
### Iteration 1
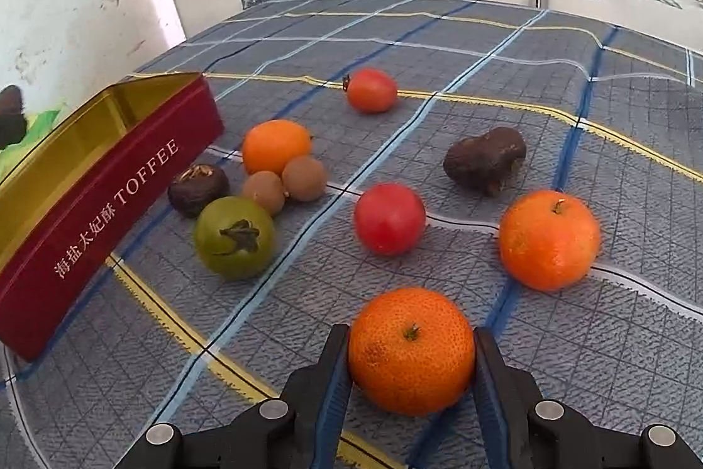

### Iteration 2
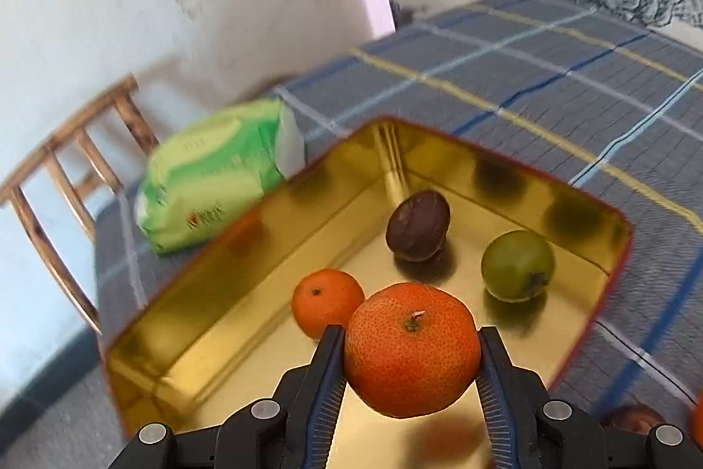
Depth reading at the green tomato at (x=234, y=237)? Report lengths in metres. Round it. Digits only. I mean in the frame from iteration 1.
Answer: 0.15
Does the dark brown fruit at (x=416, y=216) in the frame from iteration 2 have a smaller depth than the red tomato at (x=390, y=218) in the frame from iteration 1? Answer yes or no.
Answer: no
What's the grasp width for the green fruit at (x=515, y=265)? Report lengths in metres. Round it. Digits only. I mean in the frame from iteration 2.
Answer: 0.04
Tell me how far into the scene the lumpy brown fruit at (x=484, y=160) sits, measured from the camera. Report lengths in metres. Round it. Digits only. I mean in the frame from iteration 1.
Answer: 0.17
